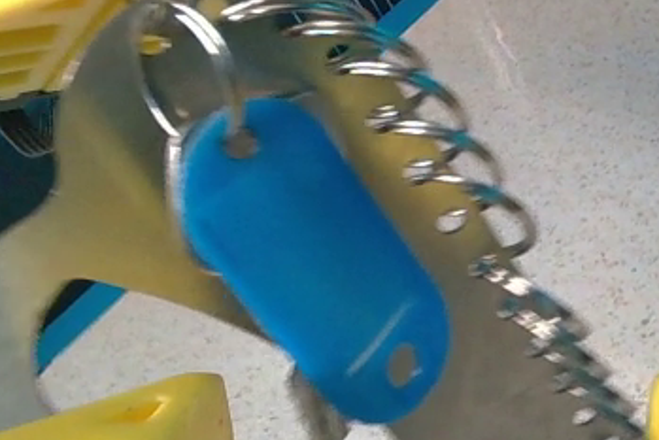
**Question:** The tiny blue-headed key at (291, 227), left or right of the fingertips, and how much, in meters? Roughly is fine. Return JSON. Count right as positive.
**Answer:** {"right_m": -0.02}

